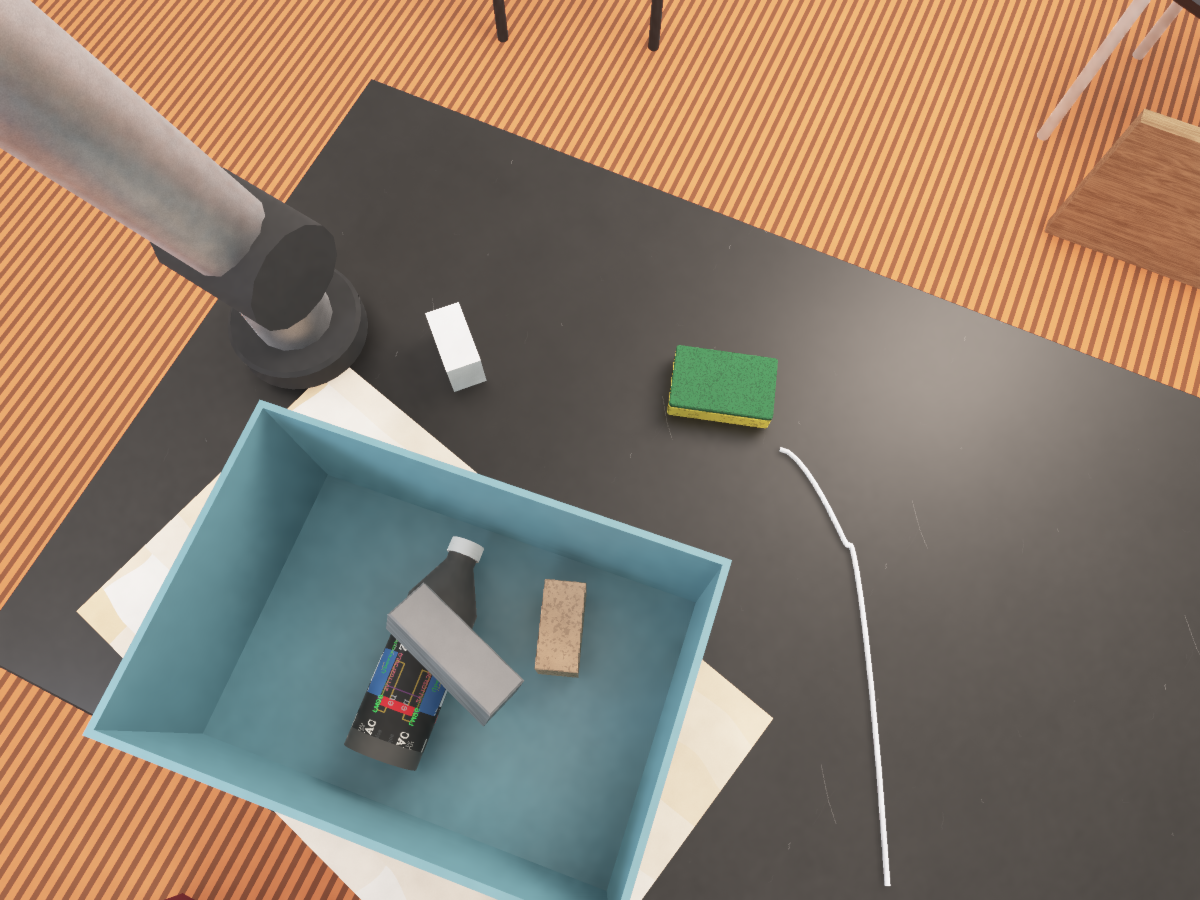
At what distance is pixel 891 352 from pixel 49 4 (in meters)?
2.37

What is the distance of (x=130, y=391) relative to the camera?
5.819ft

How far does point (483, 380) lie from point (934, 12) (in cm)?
194.5

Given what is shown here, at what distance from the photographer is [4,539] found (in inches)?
65.51

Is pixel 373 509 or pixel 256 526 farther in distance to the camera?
pixel 373 509

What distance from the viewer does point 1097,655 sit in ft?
2.47

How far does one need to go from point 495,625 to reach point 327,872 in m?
1.00

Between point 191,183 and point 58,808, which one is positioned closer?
point 191,183

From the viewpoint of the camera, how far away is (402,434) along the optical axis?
818mm

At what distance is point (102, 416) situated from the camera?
1754 mm

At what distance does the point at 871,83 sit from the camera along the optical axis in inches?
81.35

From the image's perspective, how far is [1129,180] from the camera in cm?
170.4

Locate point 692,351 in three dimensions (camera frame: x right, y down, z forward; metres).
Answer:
(0.091, -0.097, 0.821)

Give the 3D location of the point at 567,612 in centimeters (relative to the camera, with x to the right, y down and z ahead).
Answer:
(-2.8, 13.8, 70.7)

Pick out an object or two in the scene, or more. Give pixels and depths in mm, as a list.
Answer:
- bottle [406,681]: 676 mm

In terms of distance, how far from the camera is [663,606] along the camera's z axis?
760 mm

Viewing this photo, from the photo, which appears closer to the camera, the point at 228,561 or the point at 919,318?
the point at 228,561

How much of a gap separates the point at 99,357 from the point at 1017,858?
188.3 cm
